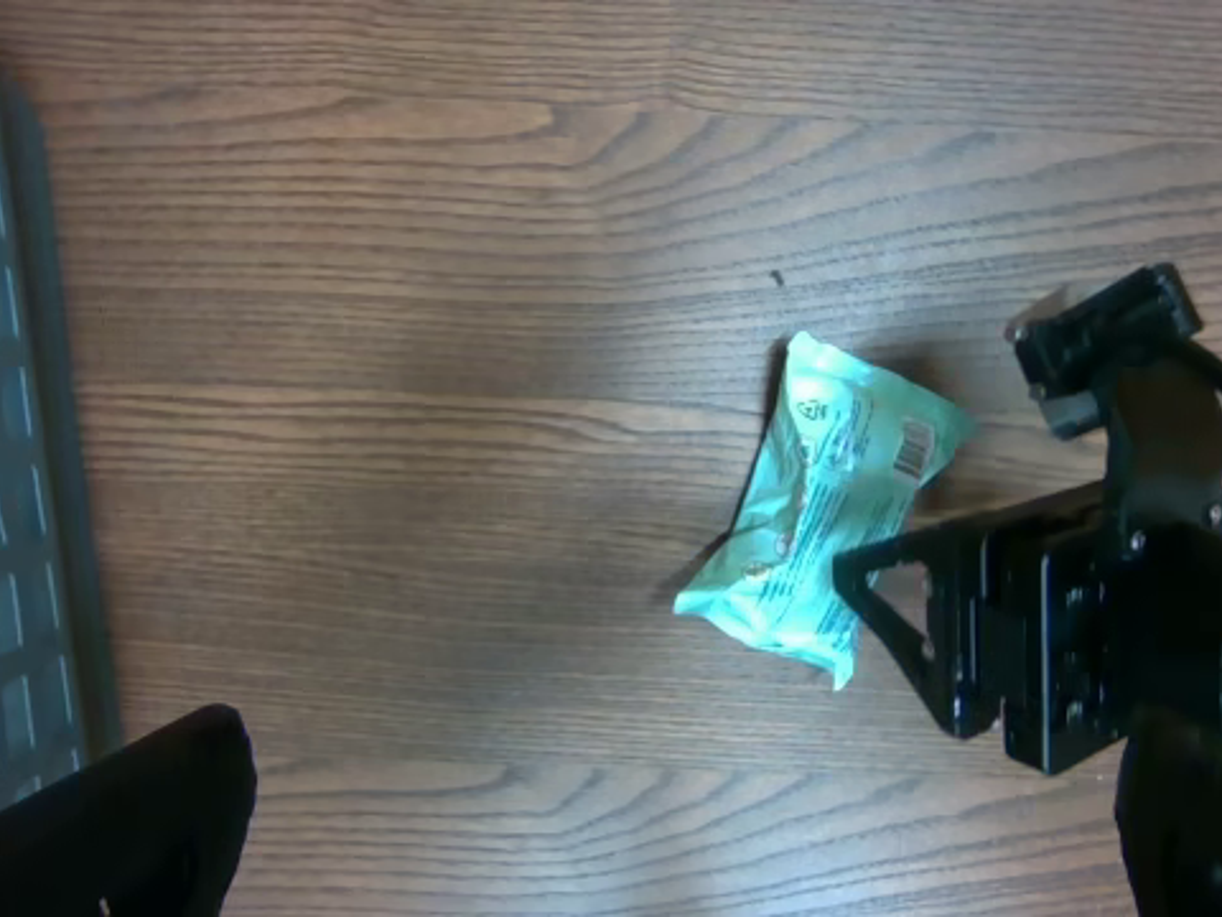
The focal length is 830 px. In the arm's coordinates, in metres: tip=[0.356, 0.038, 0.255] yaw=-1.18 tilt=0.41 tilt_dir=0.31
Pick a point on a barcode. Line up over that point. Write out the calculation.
Barcode: pixel (915, 431)
Spot straight below the gripper: (649, 508)
Gap right in the picture ≈ 0.106 m
Gap up in the picture ≈ 0.034 m
Picture right, in the arm's axes = (cos(yaw), sin(yaw)) = (cos(-1.18), sin(-1.18)) = (0.381, -0.925)
Picture up, in the arm's axes = (-sin(yaw), cos(yaw)) = (0.925, 0.381)
Move = gap right × picture right + gap up × picture up = 0.106 × (0.381, -0.925) + 0.034 × (0.925, 0.381) = (0.072, -0.085) m
Target = tip + move = (0.356, 0.038) + (0.072, -0.085) = (0.428, -0.047) m
Length of the move = √(0.072² + (-0.085)²) = 0.111 m
Lined up to begin with (within 0.02 m)? 0.111 ≥ 0.02, so no
